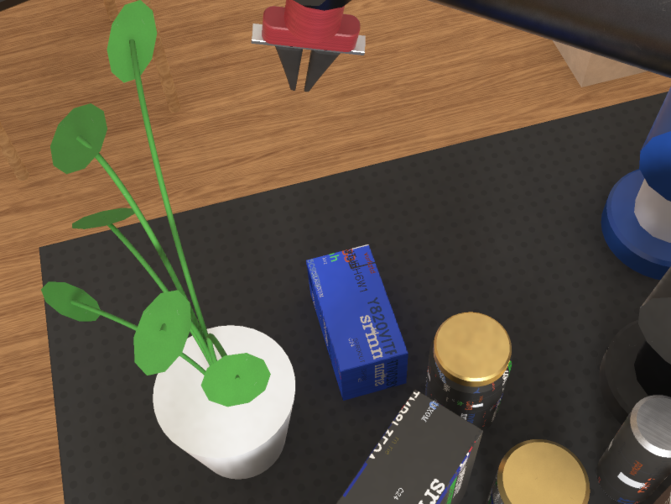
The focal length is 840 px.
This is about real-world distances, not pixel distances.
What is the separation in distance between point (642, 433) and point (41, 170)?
1.575 meters

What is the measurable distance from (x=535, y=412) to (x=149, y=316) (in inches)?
17.57

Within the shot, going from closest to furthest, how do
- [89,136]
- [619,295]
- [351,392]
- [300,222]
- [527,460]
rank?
[89,136] < [527,460] < [351,392] < [619,295] < [300,222]

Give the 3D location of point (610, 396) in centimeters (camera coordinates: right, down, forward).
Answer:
(26.4, 13.8, 80.5)

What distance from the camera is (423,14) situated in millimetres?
2136

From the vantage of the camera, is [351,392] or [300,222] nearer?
[351,392]

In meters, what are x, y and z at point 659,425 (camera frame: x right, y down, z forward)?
(0.260, 0.139, 0.672)

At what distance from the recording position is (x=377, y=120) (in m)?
1.947

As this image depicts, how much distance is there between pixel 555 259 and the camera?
918 mm

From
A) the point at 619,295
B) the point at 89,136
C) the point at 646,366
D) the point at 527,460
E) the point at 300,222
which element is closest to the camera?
the point at 89,136

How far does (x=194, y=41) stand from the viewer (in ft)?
6.949

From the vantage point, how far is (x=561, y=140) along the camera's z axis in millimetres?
1010

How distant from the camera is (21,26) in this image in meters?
2.177

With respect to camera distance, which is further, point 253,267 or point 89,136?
point 253,267

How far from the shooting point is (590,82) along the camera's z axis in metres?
1.965

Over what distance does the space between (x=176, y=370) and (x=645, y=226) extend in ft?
1.675

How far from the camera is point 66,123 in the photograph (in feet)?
1.735

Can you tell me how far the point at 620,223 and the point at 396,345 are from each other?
0.295 m

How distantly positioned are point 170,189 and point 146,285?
96.8 cm

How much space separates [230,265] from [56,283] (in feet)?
0.873

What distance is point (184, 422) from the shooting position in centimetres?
71.4

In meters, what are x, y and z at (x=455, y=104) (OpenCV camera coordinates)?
(0.280, -0.345, 1.964)

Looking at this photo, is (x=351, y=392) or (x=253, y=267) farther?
(x=253, y=267)
